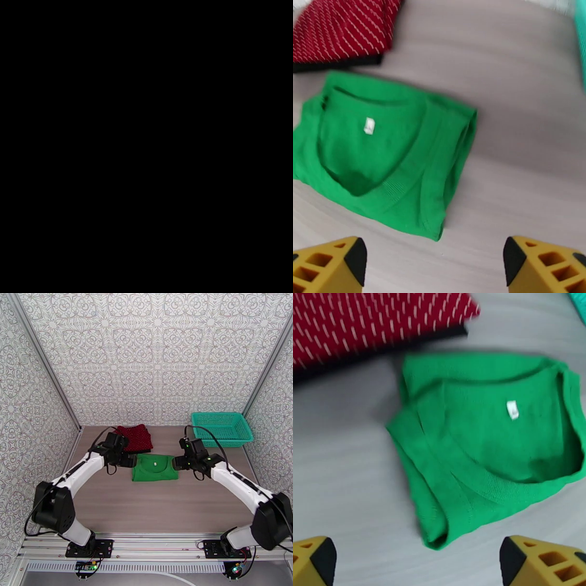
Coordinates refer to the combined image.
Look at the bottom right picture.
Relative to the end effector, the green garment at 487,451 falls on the right.
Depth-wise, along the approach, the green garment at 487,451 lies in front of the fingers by 137 millimeters.
